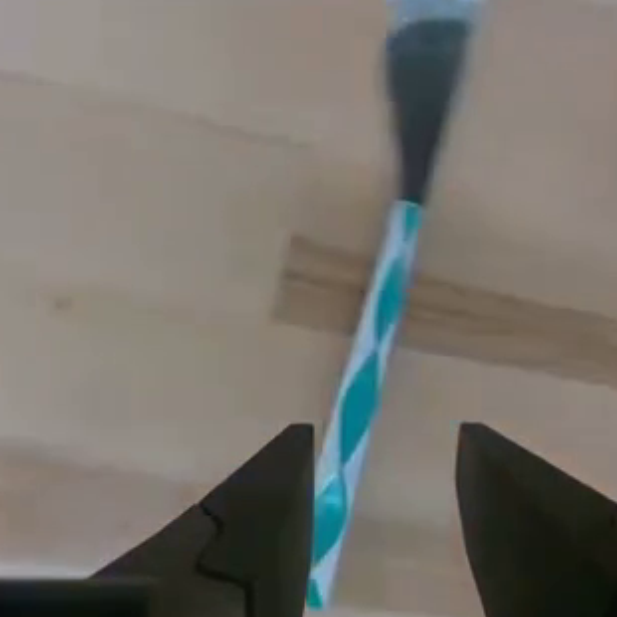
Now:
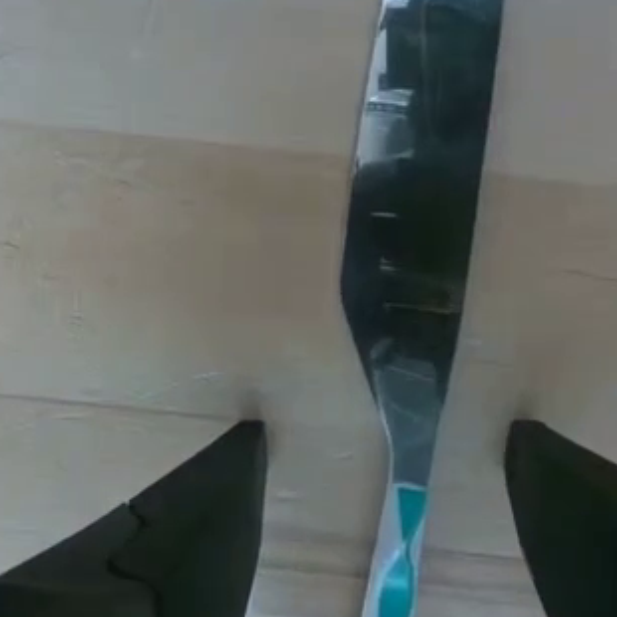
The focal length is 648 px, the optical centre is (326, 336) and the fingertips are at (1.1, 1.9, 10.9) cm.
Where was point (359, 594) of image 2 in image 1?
[354, 313]
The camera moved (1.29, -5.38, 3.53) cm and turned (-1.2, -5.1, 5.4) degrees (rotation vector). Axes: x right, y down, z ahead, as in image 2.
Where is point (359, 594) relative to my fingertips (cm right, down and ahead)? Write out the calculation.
Match in image 1: (354, 313)
Lens distortion: small
With the camera's turn undone = (354, 313) rotated by (1.2, 5.1, -5.4) degrees = (409, 294)
Disparity in y = 294 - 594 = -300 px
Pixels from centre = 294 - 336 = -42 px
Depth = (focal length · move down - pixels from centre · move ahead) / disparity = (648 · (-5.38) - (-42) · 3.53) / (-300) = (-3486.24 - (-148.26)) / (-300) = -3337.98 / (-300) = 11.1 cm
Right of the camera = (x - centre x) · depth / focal length = (359 - 326) · 11.1 / 648 = 0.6 cm
Down from the camera = (y - centre y) · depth / focal length = (594 - 336) · 11.1 / 648 = 4.4 cm
From the fingertips = (right, down, depth) - fingertips = (0.6, 4.4, 11.1) - (1.1, 1.9, 10.9) = (-0.5, 2.5, 0.2) cm
Between the fingers? no
